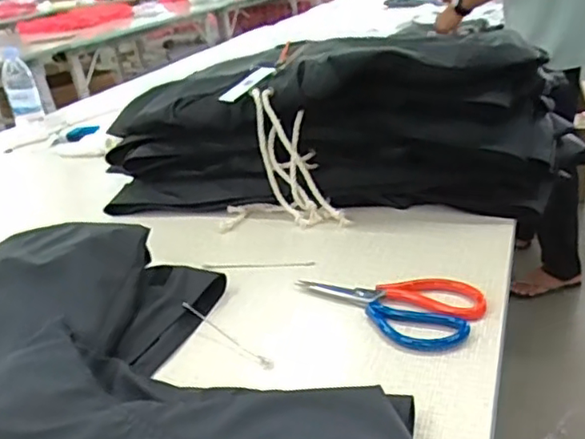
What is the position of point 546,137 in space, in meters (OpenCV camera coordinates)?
(0.329, -0.106, 0.764)

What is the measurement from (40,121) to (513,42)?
3.566 ft

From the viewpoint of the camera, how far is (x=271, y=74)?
821 mm

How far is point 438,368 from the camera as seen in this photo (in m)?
0.498

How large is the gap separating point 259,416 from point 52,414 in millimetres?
145

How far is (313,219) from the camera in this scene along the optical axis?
0.788 metres

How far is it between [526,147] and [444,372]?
37.6 cm

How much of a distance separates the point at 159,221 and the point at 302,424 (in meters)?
0.512

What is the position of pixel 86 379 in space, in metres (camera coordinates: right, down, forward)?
(-0.157, 0.122, 0.471)

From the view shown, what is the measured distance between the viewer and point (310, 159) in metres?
0.809

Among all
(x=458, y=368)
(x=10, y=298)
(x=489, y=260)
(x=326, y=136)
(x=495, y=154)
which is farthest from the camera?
(x=326, y=136)

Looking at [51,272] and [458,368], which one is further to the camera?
[51,272]

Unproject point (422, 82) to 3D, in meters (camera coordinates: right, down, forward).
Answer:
(0.152, -0.160, 0.695)

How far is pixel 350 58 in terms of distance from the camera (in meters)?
0.695

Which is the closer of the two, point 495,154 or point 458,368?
point 458,368

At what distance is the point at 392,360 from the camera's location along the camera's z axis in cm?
51.8

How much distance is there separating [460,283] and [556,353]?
1.459 m

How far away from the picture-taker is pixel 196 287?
636 mm

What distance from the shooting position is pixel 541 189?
2.413ft

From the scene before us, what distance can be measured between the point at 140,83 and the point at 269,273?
6.904 feet

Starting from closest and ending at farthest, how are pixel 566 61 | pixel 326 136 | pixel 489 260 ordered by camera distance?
pixel 489 260
pixel 326 136
pixel 566 61

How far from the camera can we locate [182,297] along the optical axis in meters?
0.623

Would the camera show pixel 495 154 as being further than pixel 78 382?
Yes
